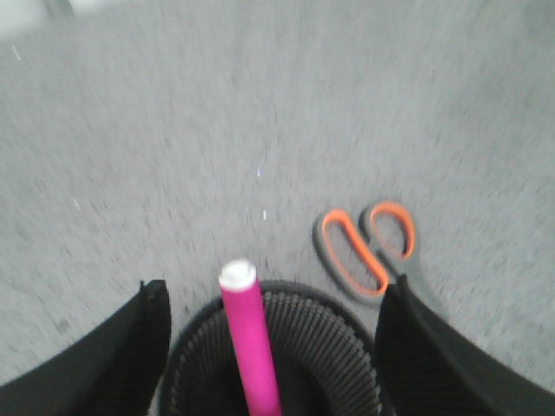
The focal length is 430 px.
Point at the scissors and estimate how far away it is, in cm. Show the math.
Position in the image: (388, 263)
Endpoints: (337, 282), (417, 254)
Span in pixels = √((417 - 337)² + (282 - 254)²) = 85 px
True span ≈ 6.1 cm
Distance = focal length · true span / span in pixels = 430 · 6.1 / 85 = 30.9 cm
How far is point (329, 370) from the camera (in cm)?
19.8
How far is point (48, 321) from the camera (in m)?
0.26
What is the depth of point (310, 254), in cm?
30.2
